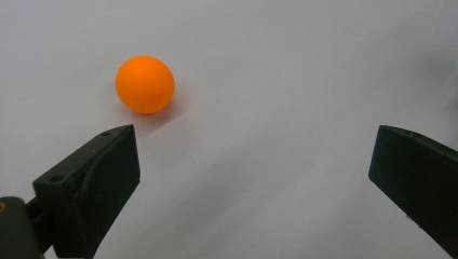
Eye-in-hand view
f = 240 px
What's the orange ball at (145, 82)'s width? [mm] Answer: About 38 millimetres across.
